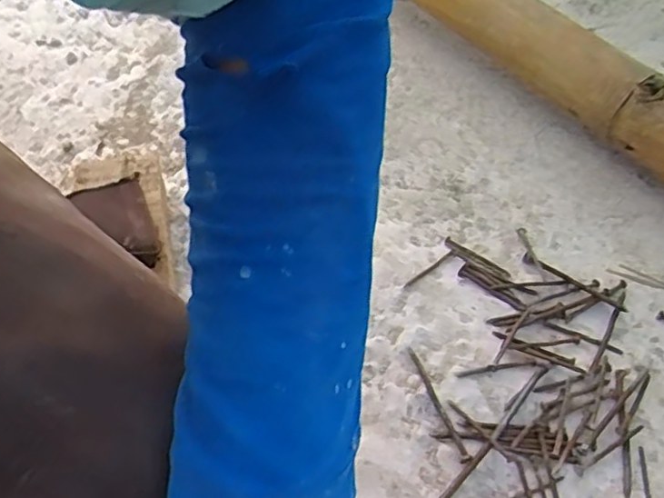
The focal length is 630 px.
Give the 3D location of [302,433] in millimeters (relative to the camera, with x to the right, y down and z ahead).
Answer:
(-8, 52, 178)

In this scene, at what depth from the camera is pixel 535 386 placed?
0.367 meters

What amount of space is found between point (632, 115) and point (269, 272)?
14.00 inches

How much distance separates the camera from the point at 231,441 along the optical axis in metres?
0.180

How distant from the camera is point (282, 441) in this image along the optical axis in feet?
0.580

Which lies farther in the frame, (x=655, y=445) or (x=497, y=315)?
(x=497, y=315)

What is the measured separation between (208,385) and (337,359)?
1.51 inches

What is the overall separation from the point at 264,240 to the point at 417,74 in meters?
0.415

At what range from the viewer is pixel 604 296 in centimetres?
40.4

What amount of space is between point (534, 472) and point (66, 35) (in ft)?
1.733

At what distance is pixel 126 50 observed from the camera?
56.9 cm

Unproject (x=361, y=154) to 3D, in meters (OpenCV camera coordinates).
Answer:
(0.009, -0.027, 0.184)

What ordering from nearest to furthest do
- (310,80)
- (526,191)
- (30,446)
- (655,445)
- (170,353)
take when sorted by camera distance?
(310,80), (30,446), (170,353), (655,445), (526,191)

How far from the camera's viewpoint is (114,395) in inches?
8.13

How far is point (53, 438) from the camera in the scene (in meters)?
0.200

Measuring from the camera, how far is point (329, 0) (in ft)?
0.590

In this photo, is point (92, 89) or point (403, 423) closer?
point (403, 423)

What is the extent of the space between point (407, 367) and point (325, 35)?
249mm

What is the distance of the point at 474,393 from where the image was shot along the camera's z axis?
36.9cm

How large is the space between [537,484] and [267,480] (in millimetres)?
217

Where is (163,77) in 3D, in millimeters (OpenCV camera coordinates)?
(-142, -145, 541)

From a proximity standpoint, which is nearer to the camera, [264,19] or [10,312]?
[264,19]

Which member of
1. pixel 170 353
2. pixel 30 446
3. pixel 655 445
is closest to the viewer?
pixel 30 446
